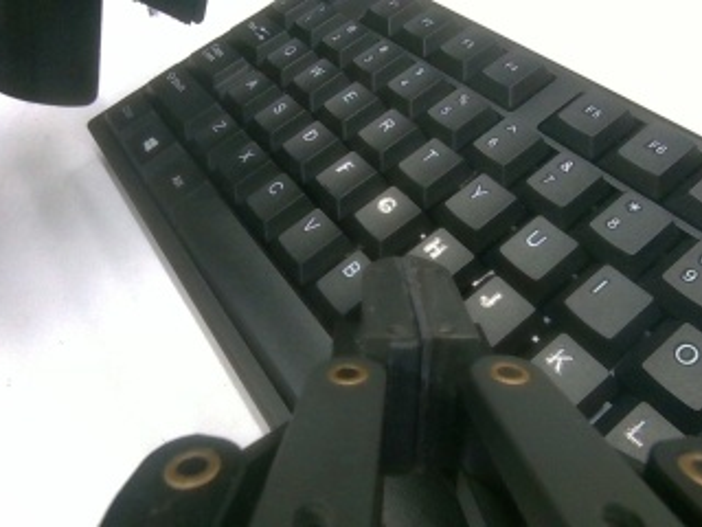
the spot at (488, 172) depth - 12.9 centimetres.
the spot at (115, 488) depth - 12.0 centimetres.
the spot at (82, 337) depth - 14.7 centimetres.
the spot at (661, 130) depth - 12.0 centimetres.
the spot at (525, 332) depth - 10.2 centimetres.
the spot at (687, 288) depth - 9.8 centimetres.
